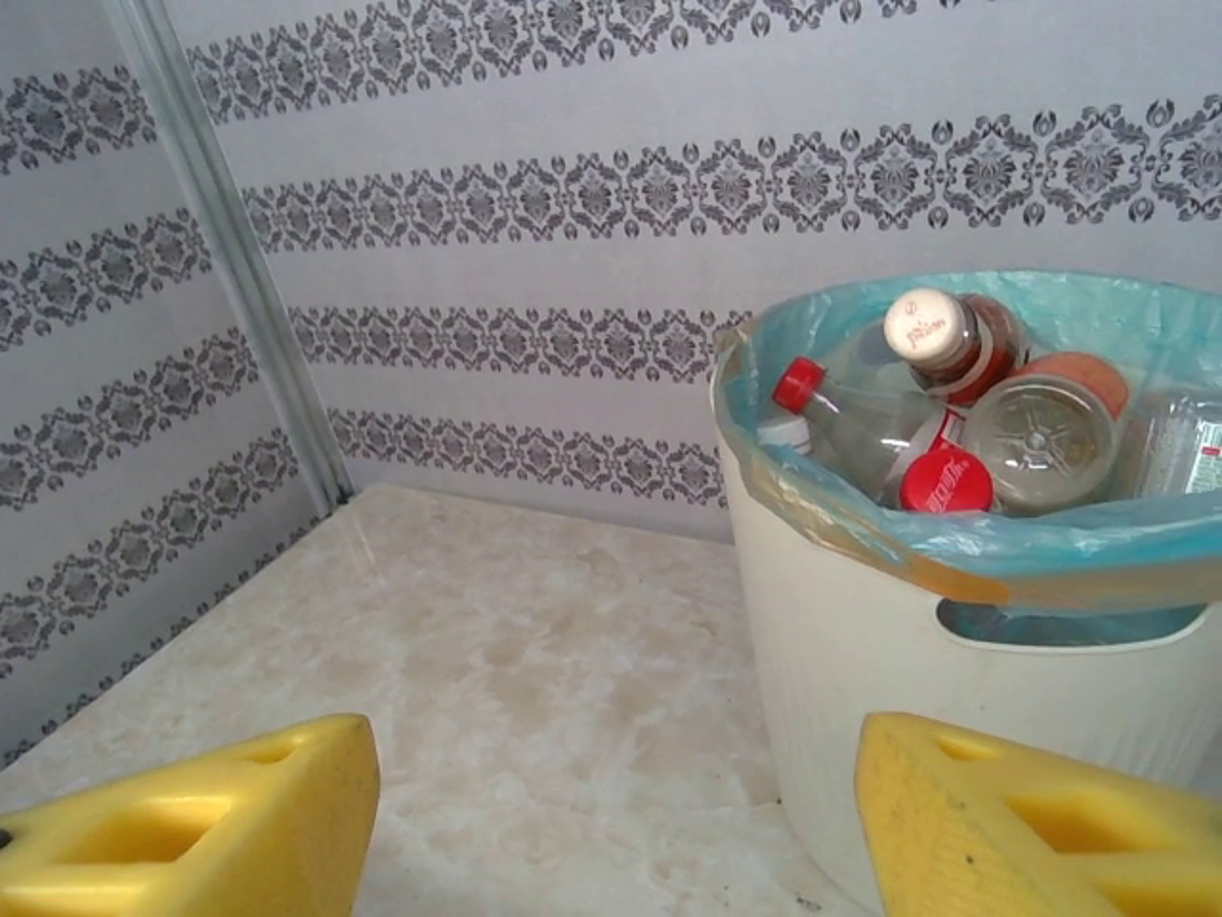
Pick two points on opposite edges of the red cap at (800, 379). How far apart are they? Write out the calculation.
True size ≈ 3.0 cm
Endpoints: (783, 406), (813, 362)
Size in the image = √((813 − 783)² + (406 − 362)²) = 53 px
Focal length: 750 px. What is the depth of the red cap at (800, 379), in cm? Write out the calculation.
Distance = focal length × true size / size in the image = 750 × 3.0 / 53 = 42.5 cm
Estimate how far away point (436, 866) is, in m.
0.499
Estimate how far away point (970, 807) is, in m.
0.067
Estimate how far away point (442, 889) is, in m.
0.484
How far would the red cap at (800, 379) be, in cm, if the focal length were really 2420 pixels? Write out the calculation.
Distance = focal length × true size / size in the image = 2420 × 3.0 / 53 = 137.0 cm
